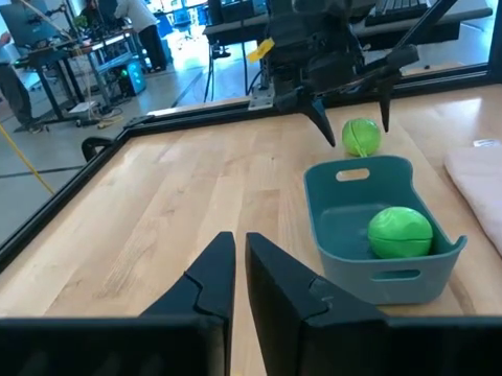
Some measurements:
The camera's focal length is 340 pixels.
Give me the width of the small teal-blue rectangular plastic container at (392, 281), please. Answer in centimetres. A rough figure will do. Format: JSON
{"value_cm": 11}
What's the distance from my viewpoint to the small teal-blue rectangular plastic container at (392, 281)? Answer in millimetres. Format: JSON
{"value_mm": 251}
